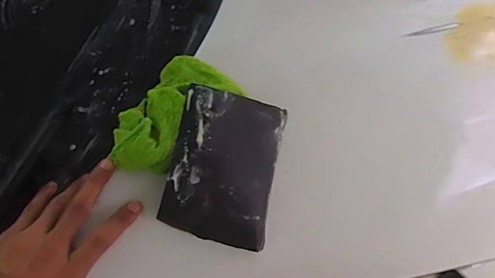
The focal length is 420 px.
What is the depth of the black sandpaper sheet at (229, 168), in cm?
38.1
